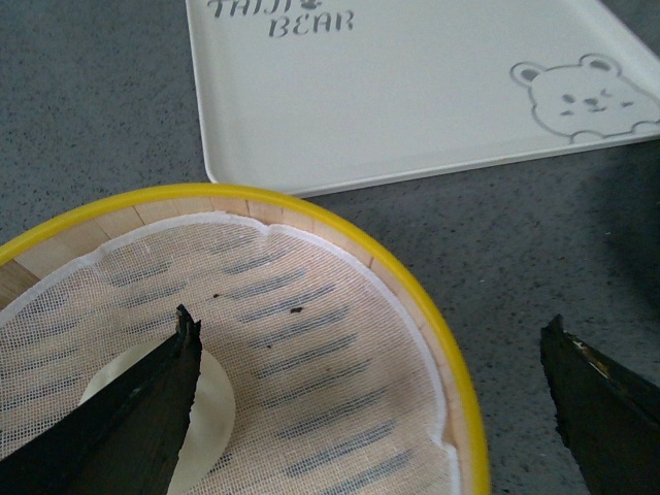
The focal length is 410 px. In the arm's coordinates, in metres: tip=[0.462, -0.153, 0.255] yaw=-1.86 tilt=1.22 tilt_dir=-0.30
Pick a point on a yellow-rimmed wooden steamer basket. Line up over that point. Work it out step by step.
Yellow-rimmed wooden steamer basket: at (367, 459)
Going straight down, the gripper lands at: (342, 442)
Error right in the picture: about 0.010 m
Error up in the picture: about -0.006 m
Picture right, in the arm's axes = (cos(yaw), sin(yaw)) = (cos(-1.86), sin(-1.86)) = (-0.285, -0.958)
Picture up, in the arm's axes = (-sin(yaw), cos(yaw)) = (0.958, -0.285)
Move = error right * picture right + error up * picture up = 0.010 * (-0.285, -0.958) + (-0.006) * (0.958, -0.285) = (-0.009, -0.008) m
Goal = tip + move = (0.462, -0.153) + (-0.009, -0.008) = (0.453, -0.161) m
Length of the move = sqrt((-0.009)^2 + (-0.008)^2) = 0.012 m
Lined up before the move (within 0.02 m)? 0.012 < 0.02, so yes
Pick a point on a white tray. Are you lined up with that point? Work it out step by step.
White tray: at (416, 88)
Going straight down, the gripper lands at: (342, 442)
Error right in the picture: about 0.061 m
Error up in the picture: about 0.260 m
Picture right, in the arm's axes = (cos(yaw), sin(yaw)) = (cos(-1.86), sin(-1.86)) = (-0.285, -0.958)
Picture up, in the arm's axes = (-sin(yaw), cos(yaw)) = (0.958, -0.285)
Move = error right * picture right + error up * picture up = 0.061 * (-0.285, -0.958) + 0.260 * (0.958, -0.285) = (0.232, -0.133) m
Goal = tip + move = (0.462, -0.153) + (0.232, -0.133) = (0.694, -0.286) m
Length of the move = sqrt(0.232^2 + (-0.133)^2) = 0.267 m
Lined up (within 0.02 m)? 0.267 >= 0.02, so no
